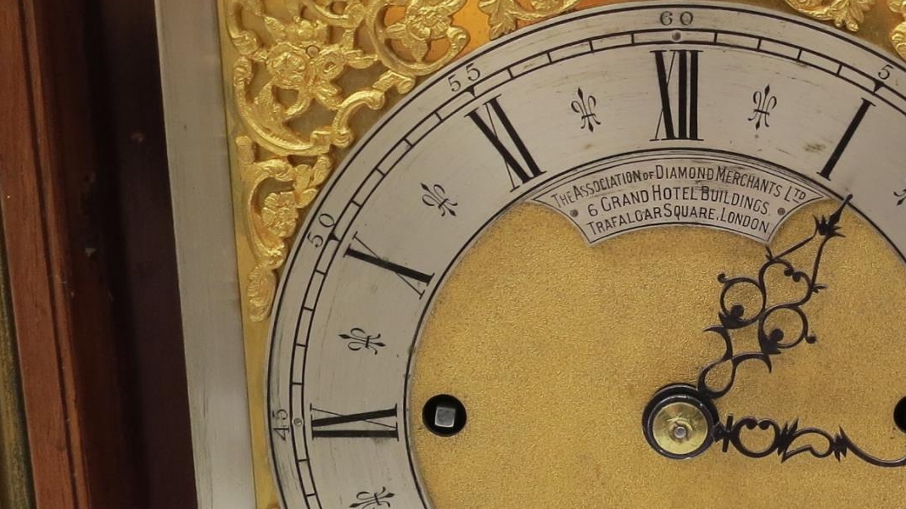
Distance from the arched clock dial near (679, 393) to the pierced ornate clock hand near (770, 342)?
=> about 2.1 centimetres
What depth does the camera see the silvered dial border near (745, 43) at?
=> about 41.3 centimetres
